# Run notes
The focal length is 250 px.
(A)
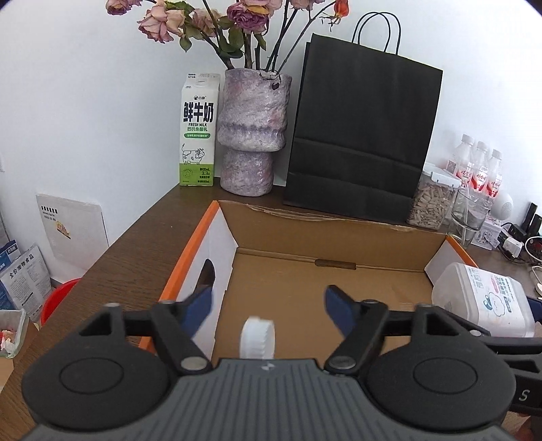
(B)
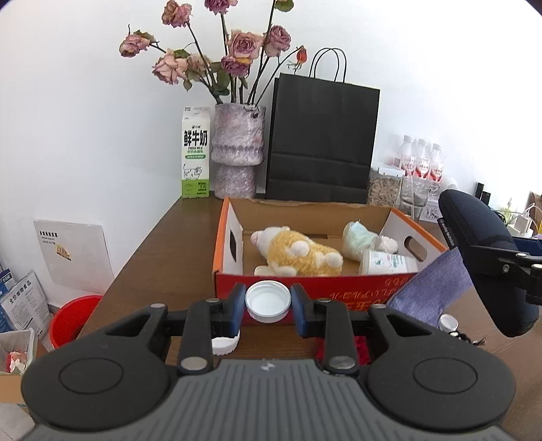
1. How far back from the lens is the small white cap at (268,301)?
It's about 12.3 cm away.
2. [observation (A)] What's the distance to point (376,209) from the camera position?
Point (376,209) sits about 47.2 cm away.
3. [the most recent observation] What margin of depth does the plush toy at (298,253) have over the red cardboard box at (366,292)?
By about 4.5 cm.
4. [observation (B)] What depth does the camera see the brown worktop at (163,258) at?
Roughly 37.8 cm.
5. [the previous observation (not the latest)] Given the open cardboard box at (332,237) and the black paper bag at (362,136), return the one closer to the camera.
The open cardboard box is closer.
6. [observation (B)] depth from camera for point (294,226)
Roughly 47.6 cm from the viewpoint.
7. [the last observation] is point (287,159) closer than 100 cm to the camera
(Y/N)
Y
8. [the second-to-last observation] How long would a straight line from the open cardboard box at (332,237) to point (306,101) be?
Roughly 24.9 cm.
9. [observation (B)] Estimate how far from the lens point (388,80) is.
Its depth is about 60.9 cm.
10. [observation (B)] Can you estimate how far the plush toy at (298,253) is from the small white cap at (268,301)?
About 18.6 cm apart.
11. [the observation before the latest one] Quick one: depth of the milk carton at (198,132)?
I'd say 46.4 cm.
